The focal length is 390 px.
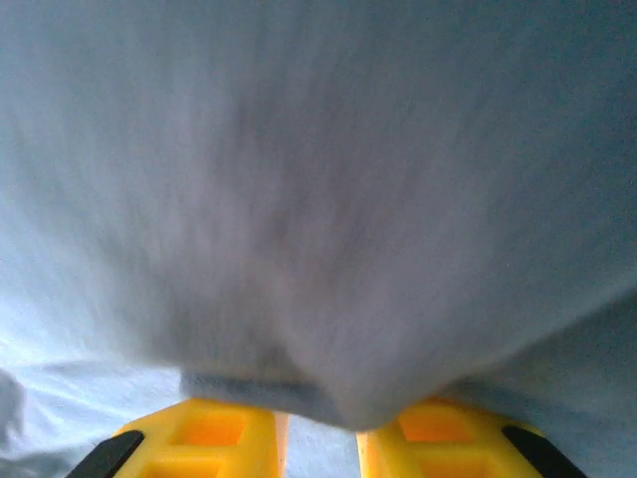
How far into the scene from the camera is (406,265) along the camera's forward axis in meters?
0.068

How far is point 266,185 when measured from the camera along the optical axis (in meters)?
0.072

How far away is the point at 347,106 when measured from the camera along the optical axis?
60 mm

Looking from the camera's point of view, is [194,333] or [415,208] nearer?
[415,208]

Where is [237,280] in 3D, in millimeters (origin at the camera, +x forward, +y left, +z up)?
(84, 16, -9)

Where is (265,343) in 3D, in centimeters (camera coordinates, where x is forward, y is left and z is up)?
(8.8, 1.1, -2.3)

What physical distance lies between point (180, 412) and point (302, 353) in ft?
0.088

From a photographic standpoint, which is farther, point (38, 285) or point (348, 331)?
point (38, 285)

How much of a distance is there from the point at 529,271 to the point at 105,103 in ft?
0.260

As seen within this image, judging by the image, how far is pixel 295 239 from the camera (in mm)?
76

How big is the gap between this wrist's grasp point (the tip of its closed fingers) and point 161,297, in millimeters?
44

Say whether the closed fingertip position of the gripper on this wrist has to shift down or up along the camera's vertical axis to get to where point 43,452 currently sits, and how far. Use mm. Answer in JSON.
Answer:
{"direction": "down", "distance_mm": 66}

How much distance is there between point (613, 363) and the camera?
0.063 m

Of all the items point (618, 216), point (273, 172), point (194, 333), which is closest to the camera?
point (618, 216)

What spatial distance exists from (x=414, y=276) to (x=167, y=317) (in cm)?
6.1

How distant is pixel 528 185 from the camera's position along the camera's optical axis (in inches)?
2.11

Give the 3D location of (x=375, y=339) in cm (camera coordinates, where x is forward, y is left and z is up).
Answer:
(7.5, -1.2, -1.9)

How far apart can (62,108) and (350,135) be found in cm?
5.7

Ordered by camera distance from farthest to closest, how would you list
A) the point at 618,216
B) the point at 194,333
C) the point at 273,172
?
the point at 194,333 > the point at 273,172 > the point at 618,216

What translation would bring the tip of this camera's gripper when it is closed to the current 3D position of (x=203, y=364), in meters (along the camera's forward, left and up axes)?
(0.005, 0.029, 0.004)

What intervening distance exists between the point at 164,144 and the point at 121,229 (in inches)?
1.05

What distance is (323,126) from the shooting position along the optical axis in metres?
0.064

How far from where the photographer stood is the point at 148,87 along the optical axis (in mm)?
67

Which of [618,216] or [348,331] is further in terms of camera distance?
[348,331]

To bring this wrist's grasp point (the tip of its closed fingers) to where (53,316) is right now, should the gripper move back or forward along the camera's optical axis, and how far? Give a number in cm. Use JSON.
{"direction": "forward", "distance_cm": 1.8}

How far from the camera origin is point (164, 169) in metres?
0.076

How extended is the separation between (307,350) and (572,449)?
0.055m
